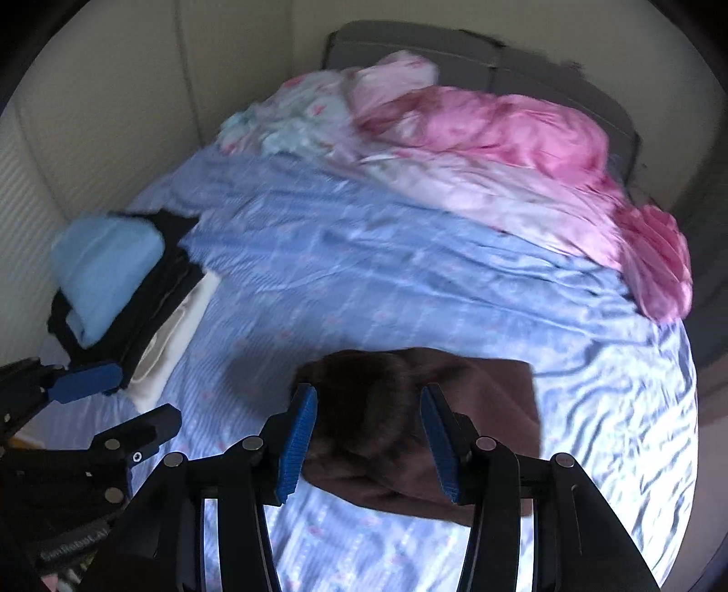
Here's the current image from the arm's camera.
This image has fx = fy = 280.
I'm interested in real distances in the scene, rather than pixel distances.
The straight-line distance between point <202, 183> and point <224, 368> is 50 cm.
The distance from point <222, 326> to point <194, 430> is 16 cm.
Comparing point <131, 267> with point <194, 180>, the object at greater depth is point <194, 180>.
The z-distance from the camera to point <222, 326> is 37 cm.
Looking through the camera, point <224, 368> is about 34 cm away.
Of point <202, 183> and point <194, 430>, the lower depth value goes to point <194, 430>.
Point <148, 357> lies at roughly 31 cm from the camera.
